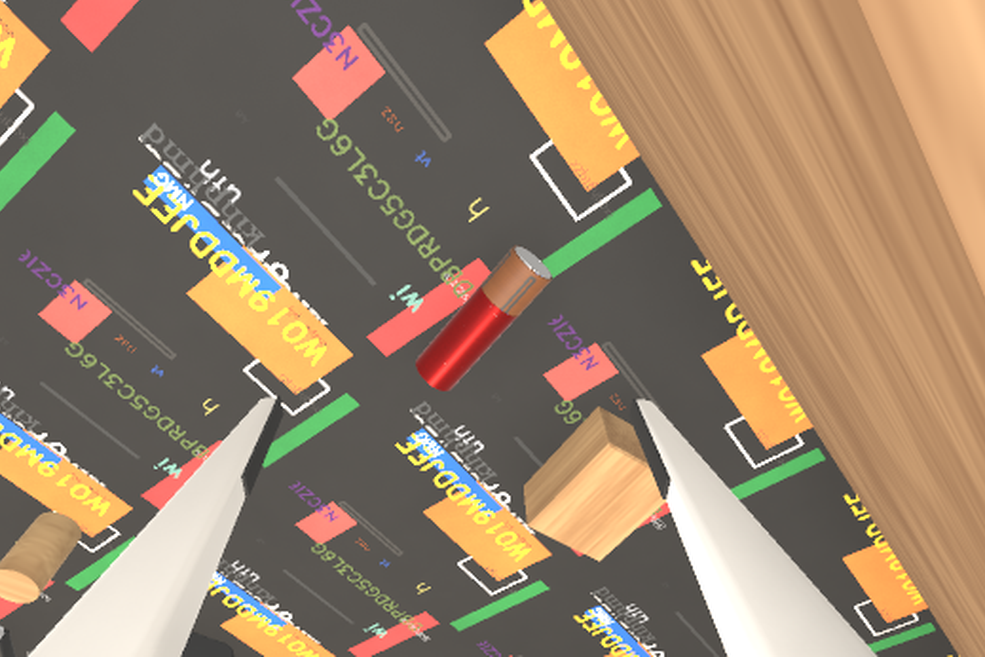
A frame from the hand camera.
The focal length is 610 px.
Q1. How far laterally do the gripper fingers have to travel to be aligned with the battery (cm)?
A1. Something like 1.1 centimeters right.

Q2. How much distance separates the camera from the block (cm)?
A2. 28.1 centimeters.

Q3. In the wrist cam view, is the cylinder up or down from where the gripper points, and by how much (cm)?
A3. A correction of 16.6 centimeters down.

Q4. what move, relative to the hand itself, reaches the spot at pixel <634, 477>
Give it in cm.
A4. Should be 8.2 centimeters right, 10.1 centimeters down and 8.4 centimeters forward.

